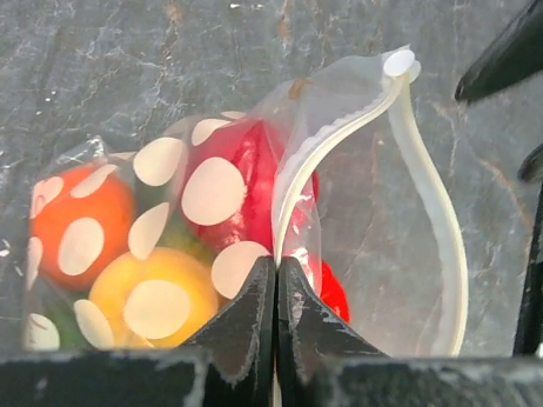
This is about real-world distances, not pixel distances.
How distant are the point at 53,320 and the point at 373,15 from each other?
0.39 meters

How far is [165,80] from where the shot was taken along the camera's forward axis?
1.263 ft

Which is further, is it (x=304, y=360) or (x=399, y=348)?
(x=399, y=348)

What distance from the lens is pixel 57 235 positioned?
241 mm

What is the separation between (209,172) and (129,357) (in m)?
0.19

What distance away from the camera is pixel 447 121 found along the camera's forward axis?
1.369 ft

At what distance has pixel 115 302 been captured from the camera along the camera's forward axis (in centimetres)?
21.6

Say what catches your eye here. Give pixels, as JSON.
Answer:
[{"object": "white zip strip", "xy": [436, 219]}]

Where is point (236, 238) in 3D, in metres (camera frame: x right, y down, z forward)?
(-0.016, 0.016, 0.209)

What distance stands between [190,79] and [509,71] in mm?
282

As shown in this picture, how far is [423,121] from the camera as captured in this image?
41.3cm

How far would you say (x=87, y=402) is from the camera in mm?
32

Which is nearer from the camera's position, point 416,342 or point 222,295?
point 222,295

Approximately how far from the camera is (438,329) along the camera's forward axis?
0.34 metres

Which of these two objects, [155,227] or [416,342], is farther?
[416,342]

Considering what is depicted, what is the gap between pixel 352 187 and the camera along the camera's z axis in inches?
14.80

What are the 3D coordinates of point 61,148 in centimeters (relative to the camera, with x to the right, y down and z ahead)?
(-15.8, -4.1, 34.9)

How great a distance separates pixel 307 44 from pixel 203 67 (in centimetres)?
10.0
